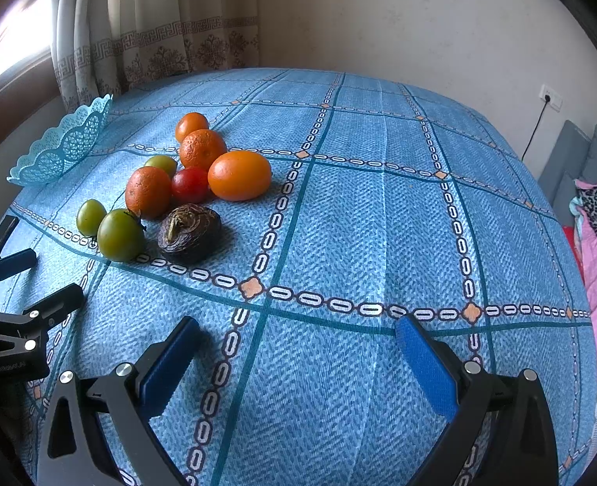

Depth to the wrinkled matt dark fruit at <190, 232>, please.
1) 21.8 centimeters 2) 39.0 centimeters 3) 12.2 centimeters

3

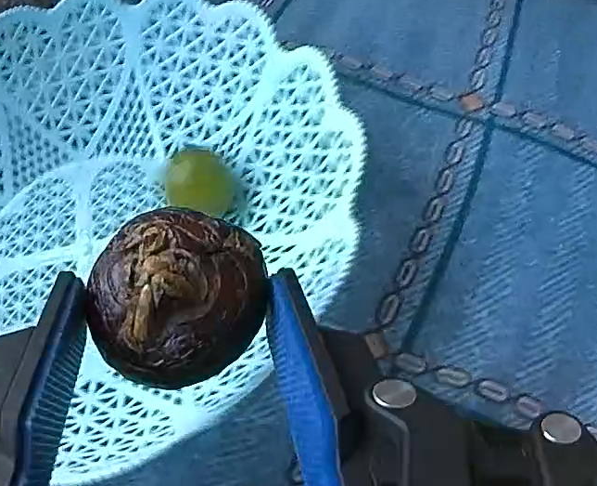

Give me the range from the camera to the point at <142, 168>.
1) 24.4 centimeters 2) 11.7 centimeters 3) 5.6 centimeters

1

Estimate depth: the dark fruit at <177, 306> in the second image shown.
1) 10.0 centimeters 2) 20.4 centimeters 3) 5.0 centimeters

1

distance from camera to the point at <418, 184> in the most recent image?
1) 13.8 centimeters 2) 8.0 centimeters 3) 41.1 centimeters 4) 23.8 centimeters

4

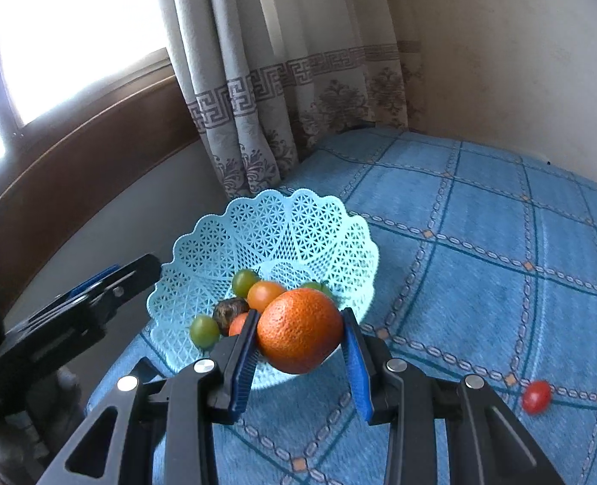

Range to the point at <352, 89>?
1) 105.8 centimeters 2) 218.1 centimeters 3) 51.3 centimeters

3

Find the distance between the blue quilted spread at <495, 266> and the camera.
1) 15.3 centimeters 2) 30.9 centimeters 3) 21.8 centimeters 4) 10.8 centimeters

3

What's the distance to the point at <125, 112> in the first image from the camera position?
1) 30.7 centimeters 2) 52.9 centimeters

1

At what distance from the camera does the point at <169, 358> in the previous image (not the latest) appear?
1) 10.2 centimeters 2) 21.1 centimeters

1

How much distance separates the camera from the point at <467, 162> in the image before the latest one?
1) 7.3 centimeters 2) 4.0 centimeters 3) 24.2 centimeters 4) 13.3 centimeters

3

